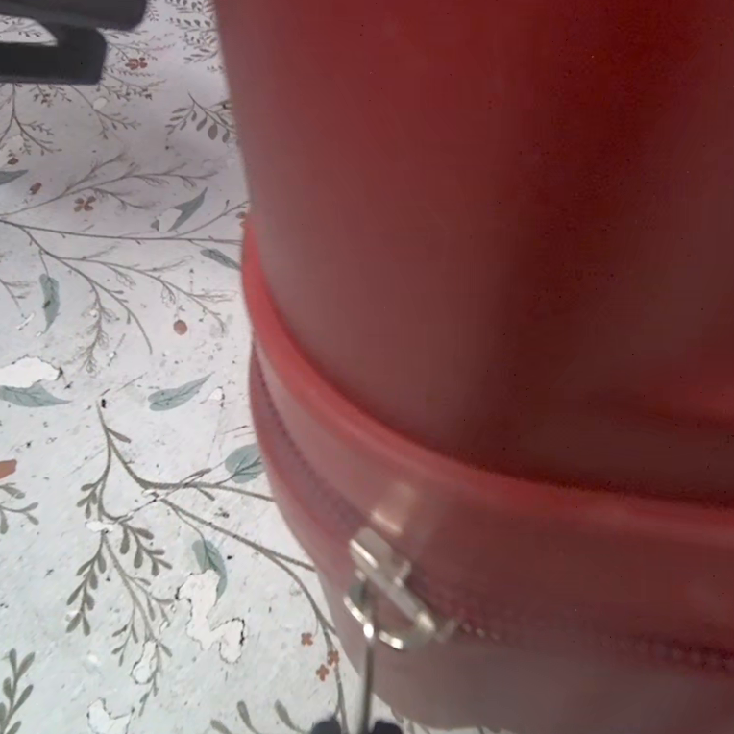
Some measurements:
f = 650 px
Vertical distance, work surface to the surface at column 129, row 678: 0.0 centimeters
